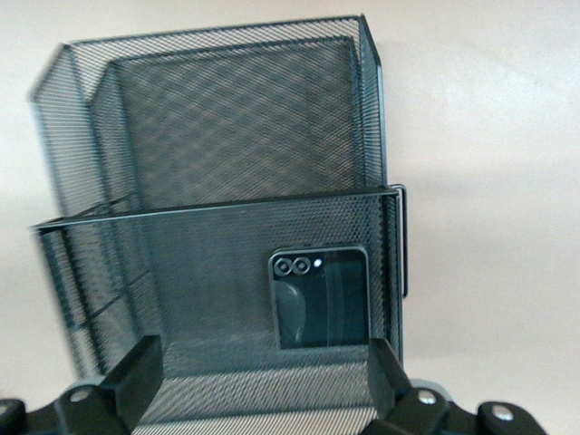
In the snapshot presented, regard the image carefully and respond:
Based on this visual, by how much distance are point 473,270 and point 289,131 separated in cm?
26.8

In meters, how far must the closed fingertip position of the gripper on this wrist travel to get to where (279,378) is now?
0.21

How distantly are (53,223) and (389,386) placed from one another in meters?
0.24

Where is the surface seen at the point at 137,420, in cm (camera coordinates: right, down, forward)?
(-5.6, 7.2, 12.4)

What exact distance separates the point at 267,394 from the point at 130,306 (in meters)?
0.16

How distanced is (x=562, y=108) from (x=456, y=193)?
0.455ft

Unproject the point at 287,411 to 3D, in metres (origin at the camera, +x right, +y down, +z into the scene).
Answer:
(-0.004, 0.167, 0.302)

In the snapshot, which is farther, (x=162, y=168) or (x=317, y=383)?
(x=162, y=168)

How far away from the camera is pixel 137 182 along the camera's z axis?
38.1 centimetres

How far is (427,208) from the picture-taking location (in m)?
0.39

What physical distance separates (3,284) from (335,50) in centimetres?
46.0

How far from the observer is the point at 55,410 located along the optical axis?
3.87 inches

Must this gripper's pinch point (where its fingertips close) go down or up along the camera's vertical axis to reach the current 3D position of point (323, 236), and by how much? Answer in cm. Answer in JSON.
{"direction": "up", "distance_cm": 4.6}

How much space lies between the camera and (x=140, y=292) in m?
0.37

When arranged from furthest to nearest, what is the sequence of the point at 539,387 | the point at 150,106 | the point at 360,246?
the point at 539,387
the point at 150,106
the point at 360,246

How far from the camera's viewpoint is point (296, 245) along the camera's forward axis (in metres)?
0.27

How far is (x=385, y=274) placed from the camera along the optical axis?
10.55 inches

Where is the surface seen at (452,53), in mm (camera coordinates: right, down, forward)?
(164, -169, 355)

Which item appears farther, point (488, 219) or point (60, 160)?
point (488, 219)

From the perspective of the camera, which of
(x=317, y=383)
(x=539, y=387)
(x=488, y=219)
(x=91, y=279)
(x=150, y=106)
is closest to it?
(x=91, y=279)

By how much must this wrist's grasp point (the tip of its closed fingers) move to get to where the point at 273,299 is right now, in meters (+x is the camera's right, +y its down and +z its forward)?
(-0.003, 0.000, 0.099)

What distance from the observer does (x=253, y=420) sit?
29.7 centimetres

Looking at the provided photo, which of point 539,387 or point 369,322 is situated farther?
point 539,387

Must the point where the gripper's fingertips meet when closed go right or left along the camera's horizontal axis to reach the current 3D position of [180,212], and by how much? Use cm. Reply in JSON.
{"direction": "left", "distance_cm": 6.4}

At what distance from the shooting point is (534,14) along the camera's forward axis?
1.140 ft

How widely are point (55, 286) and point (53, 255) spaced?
0.94 inches

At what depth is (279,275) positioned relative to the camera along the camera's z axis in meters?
0.26
